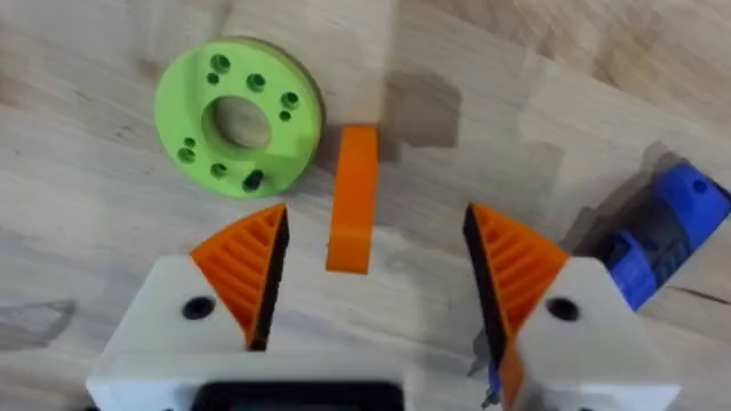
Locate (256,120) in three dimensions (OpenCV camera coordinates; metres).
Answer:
(-0.066, -0.046, 0.242)

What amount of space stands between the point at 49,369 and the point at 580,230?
1.419ft

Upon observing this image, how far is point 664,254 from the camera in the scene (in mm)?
244

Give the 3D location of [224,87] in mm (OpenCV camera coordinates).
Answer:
(-75, -57, 214)

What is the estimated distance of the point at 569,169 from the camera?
258 millimetres

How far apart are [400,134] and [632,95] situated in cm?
13.2

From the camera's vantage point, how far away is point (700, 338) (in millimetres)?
328

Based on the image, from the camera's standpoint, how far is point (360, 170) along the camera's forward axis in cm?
20.2

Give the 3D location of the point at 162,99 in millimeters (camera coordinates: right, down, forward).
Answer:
(-109, -52, 218)

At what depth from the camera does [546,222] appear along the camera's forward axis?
0.277 m

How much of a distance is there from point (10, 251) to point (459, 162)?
0.312 meters

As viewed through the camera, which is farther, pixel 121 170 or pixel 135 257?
pixel 135 257

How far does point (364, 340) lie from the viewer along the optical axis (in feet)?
1.087

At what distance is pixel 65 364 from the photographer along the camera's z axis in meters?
0.347

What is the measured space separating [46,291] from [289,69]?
0.258 meters

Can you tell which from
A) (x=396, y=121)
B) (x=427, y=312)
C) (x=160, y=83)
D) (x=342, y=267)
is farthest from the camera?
(x=427, y=312)

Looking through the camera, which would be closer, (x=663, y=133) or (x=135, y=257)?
(x=663, y=133)

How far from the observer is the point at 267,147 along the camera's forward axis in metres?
0.231

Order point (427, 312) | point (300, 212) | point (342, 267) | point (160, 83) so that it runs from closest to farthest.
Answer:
point (342, 267), point (160, 83), point (300, 212), point (427, 312)

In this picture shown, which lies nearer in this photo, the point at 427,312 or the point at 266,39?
the point at 266,39

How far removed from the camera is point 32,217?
0.908 feet

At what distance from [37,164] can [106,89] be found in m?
0.074

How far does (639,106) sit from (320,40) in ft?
0.604
